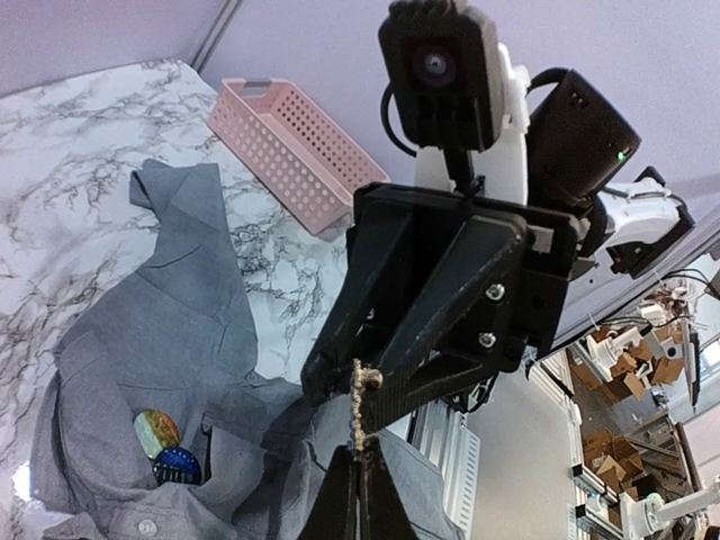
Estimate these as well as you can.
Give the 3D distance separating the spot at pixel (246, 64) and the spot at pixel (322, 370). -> Approximately 770 millimeters
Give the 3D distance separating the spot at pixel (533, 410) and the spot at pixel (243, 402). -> Approximately 674 millimeters
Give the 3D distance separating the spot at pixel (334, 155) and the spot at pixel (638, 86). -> Approximately 596 millimeters
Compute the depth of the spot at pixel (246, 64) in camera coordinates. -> Approximately 701 millimeters
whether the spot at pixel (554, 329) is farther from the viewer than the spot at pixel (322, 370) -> Yes
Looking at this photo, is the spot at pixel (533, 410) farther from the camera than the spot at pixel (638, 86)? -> Yes
